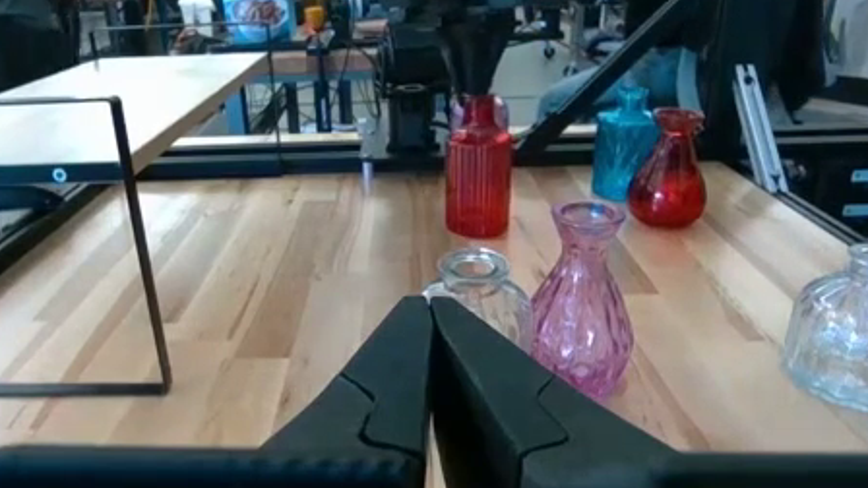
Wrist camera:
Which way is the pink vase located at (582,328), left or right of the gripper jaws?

right

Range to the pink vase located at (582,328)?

0.340 m

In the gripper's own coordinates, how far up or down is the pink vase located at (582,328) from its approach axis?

0.118 m down

